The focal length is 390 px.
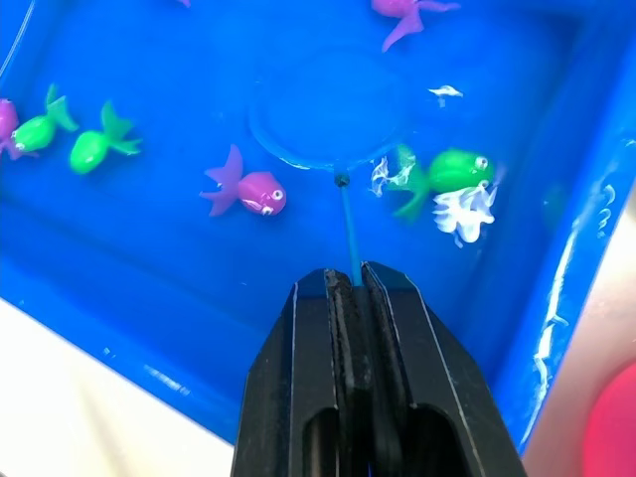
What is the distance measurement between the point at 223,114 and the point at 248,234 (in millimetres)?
60

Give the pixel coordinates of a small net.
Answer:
(346,215)

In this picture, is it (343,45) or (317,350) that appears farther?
(343,45)

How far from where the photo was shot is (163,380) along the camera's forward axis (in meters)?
0.105

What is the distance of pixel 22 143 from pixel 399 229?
0.195m

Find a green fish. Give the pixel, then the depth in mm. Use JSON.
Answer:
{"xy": [453, 168], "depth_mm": 149}

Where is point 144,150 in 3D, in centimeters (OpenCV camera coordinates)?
(-8.6, -4.2, 19.2)

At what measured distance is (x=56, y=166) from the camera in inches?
8.04

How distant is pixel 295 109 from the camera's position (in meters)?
0.170

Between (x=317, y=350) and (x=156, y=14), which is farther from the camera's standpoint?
(x=156, y=14)

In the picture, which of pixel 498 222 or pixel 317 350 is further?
pixel 498 222

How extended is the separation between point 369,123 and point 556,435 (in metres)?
0.142

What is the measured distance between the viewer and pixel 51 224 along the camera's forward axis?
0.655 feet

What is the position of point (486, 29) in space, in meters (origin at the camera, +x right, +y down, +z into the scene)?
(0.071, -0.086, 0.161)

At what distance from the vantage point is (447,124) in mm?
159

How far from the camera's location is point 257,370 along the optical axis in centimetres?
6.3

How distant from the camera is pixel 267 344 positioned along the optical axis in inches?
2.64

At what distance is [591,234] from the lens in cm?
9.3

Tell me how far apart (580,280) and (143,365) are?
11.5cm

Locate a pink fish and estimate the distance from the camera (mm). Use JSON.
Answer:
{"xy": [254, 192], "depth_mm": 159}
